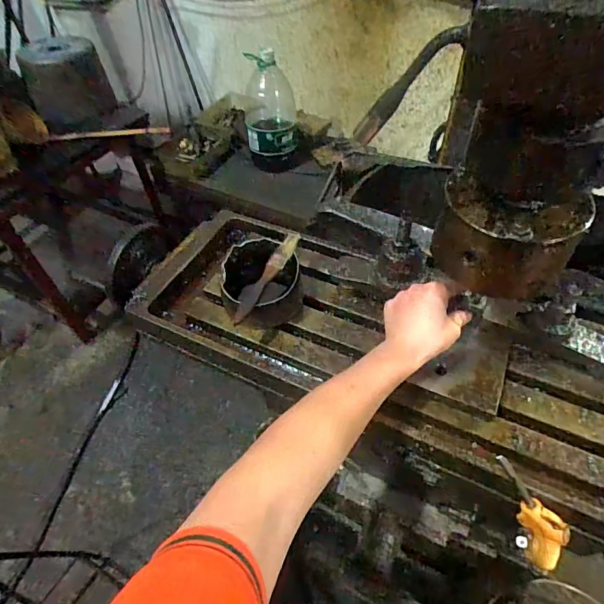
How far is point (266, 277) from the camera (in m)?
0.515
